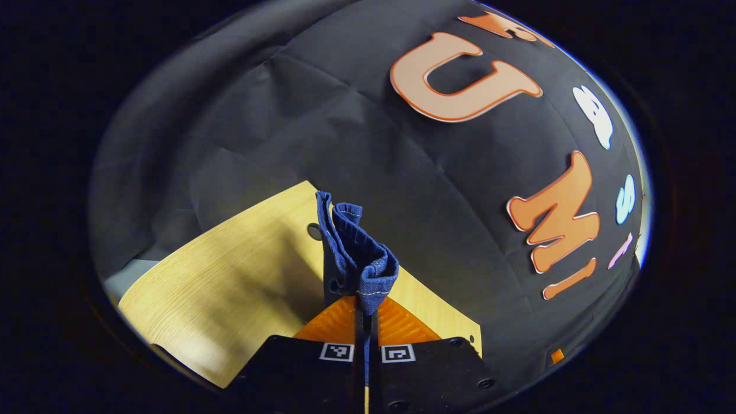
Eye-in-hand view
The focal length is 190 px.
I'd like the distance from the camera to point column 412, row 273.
25.1 inches
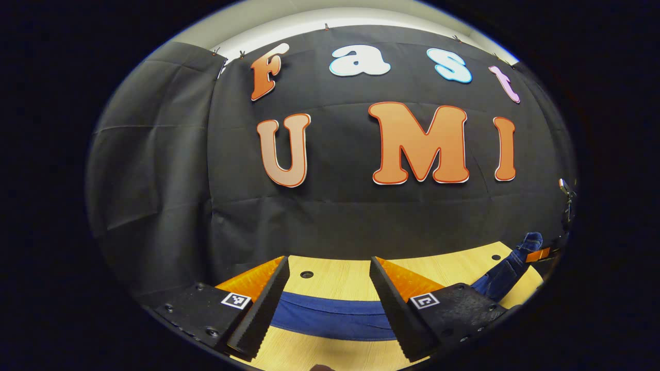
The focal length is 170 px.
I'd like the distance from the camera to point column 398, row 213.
22.4 inches
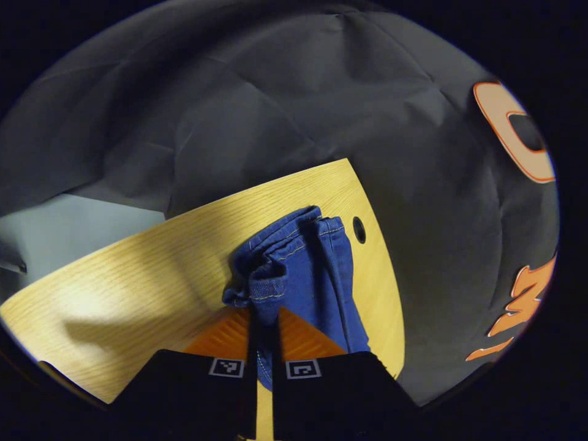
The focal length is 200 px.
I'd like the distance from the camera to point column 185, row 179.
22.5 inches
